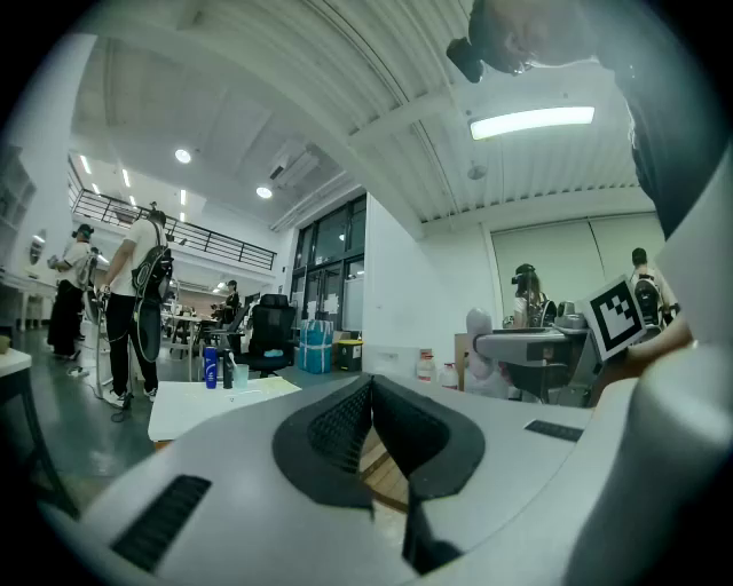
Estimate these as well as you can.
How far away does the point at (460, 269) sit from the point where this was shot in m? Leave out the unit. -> 2.37
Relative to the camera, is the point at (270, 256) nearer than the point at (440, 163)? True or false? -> false
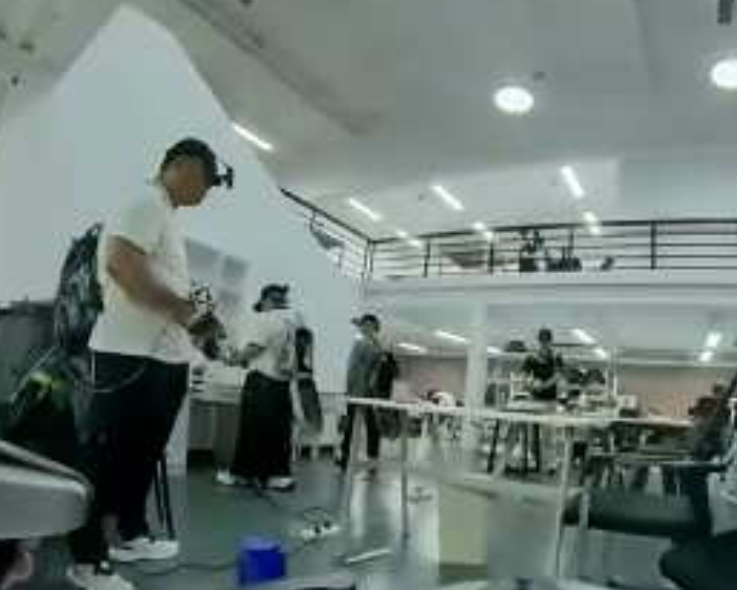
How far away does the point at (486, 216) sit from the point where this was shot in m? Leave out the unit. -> 6.95
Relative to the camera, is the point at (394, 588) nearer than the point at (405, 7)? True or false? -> true
